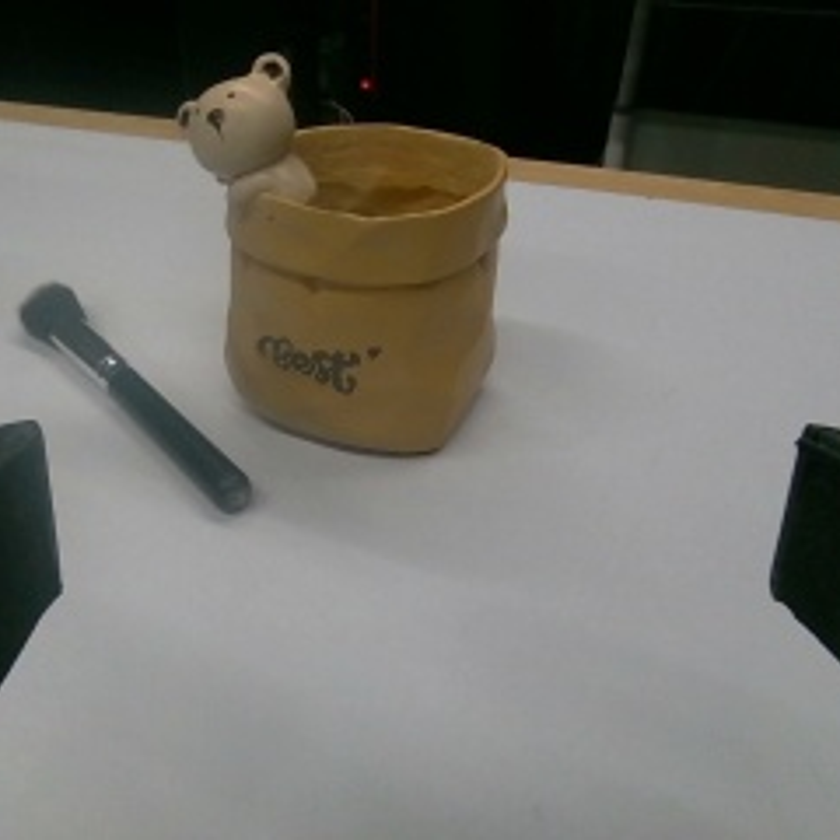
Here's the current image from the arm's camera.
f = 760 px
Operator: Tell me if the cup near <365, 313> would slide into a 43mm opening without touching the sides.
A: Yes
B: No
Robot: B
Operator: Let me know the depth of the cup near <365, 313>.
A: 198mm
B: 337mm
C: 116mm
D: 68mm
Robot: A
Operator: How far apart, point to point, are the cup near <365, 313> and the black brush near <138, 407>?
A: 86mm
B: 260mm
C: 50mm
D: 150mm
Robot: A
